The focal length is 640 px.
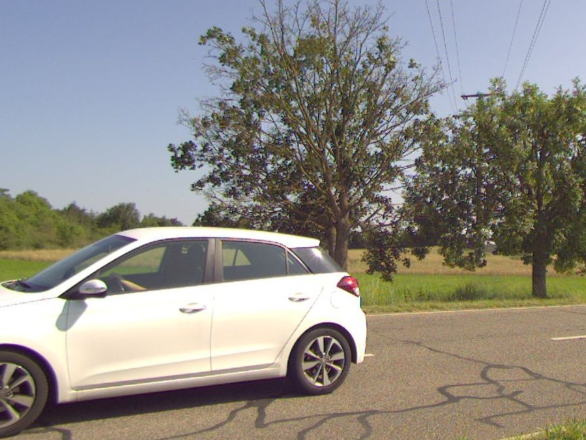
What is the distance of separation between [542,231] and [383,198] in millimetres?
4948

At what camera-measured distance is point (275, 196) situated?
14.8m

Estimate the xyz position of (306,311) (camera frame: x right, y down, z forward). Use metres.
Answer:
(0.13, 0.79, 5.81)

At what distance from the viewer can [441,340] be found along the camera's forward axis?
8.38 metres

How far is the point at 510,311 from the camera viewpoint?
1144cm

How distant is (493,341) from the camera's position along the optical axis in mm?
8320

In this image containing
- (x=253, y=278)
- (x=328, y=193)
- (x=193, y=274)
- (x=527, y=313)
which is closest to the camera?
(x=193, y=274)

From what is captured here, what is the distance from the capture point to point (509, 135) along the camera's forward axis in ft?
52.6

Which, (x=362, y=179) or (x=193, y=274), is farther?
(x=362, y=179)

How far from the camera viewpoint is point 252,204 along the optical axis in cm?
1343

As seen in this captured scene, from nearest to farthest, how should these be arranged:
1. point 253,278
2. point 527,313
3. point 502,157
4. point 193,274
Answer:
point 193,274 → point 253,278 → point 527,313 → point 502,157

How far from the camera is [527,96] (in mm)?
16020

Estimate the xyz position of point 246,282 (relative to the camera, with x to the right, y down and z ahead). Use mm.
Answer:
(-392, 522, 5671)

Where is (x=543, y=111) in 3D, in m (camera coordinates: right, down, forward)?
(6.47, -2.72, 15.99)

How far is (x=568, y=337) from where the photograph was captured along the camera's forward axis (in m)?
8.66

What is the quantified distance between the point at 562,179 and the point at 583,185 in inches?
32.3

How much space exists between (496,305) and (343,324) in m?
7.32

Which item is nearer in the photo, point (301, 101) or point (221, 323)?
point (221, 323)

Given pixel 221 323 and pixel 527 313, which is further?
pixel 527 313

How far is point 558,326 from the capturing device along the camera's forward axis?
967 cm

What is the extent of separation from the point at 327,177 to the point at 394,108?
7.08ft

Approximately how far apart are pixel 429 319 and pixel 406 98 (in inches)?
209

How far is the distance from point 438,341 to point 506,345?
2.89 feet
